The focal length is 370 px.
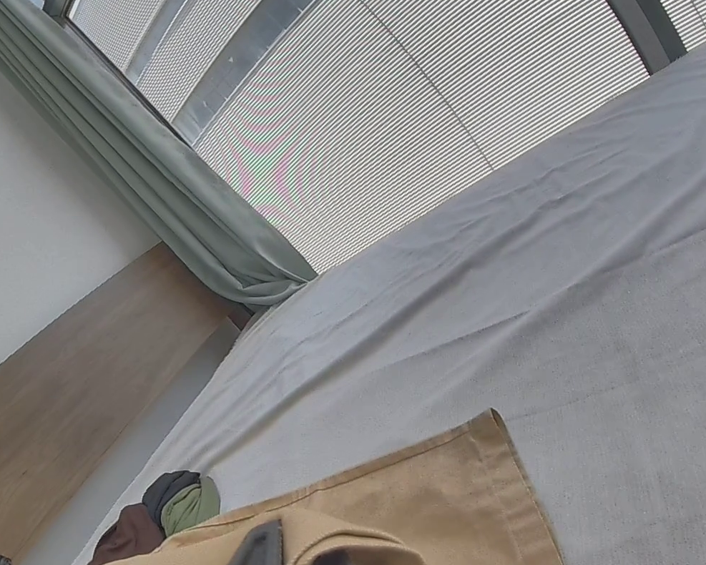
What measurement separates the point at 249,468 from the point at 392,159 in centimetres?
97.6

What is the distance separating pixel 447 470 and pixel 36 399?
1.027 meters

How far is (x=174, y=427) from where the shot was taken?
0.901 metres

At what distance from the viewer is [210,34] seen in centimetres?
106.7

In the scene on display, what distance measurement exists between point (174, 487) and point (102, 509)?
498 mm

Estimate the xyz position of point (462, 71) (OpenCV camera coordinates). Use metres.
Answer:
(0.324, -0.601, 0.996)

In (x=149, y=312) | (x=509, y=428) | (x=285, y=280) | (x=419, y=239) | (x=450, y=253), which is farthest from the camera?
(x=285, y=280)

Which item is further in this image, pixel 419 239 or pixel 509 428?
pixel 419 239

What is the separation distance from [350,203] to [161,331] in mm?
776

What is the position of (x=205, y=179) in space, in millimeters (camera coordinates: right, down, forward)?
(-503, -373, 1217)

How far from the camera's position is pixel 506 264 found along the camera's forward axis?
531 millimetres

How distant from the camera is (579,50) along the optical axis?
89.2 centimetres

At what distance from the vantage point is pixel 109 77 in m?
1.090

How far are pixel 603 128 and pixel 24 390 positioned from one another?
4.981 feet

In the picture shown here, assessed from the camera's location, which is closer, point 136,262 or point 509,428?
point 509,428

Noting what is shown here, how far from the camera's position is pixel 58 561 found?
0.561 metres

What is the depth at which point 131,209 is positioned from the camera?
1302mm

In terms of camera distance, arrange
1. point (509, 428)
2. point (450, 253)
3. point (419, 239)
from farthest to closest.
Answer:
point (419, 239)
point (450, 253)
point (509, 428)

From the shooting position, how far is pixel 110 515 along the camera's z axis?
2.179ft

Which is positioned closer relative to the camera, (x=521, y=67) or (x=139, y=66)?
(x=521, y=67)

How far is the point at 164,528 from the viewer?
423 mm

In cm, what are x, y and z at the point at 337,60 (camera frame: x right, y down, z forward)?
(-2.6, -66.9, 104.6)

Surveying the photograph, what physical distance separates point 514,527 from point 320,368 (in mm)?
469
